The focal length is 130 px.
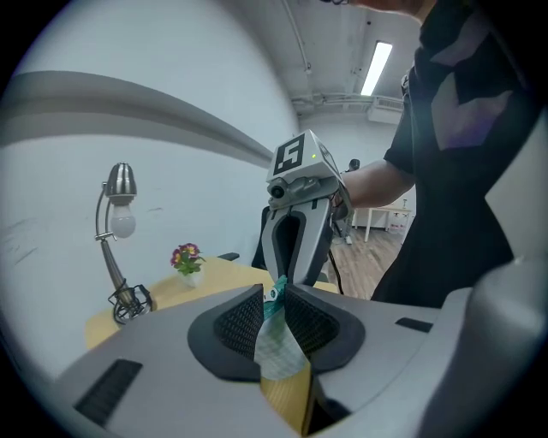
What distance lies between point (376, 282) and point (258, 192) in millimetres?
1794

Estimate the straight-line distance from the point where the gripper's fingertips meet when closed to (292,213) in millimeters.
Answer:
80

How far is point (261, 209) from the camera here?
1617 mm

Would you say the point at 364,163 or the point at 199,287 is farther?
the point at 364,163

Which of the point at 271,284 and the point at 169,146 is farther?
the point at 169,146

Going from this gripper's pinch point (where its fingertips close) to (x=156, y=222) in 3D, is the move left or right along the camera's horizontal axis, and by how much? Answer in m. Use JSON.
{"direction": "left", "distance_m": 0.581}

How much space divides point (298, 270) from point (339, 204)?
0.10 meters

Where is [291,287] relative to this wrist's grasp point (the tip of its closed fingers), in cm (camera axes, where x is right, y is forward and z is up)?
(0.7, -1.2, -0.2)

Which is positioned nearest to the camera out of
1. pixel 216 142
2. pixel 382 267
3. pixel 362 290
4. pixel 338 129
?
pixel 216 142

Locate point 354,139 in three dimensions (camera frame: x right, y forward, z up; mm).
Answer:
(2094, 2677, 2070)

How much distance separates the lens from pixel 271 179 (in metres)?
0.18

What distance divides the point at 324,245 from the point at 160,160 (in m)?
0.78

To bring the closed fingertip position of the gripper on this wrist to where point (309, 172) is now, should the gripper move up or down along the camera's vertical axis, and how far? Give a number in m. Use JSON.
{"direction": "up", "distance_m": 0.108}

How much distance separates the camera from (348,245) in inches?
89.58

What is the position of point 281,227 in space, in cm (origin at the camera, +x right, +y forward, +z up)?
(1.0, 16.6, -1.1)

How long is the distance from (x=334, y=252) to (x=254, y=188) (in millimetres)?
1662

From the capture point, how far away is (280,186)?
6.33 inches

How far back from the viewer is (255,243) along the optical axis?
1511mm

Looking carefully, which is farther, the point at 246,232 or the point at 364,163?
the point at 364,163

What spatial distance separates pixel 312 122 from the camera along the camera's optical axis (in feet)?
9.51

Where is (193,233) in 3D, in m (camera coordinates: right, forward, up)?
(-0.493, 0.730, -0.085)

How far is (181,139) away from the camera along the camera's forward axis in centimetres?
57.0

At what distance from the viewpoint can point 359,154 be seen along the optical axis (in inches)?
108.24

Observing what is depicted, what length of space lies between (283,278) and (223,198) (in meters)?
0.97

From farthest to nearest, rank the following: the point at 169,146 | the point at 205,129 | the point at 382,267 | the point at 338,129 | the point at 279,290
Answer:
the point at 338,129 → the point at 382,267 → the point at 205,129 → the point at 169,146 → the point at 279,290

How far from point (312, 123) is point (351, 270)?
3536mm

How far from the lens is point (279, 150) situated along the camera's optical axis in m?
0.18
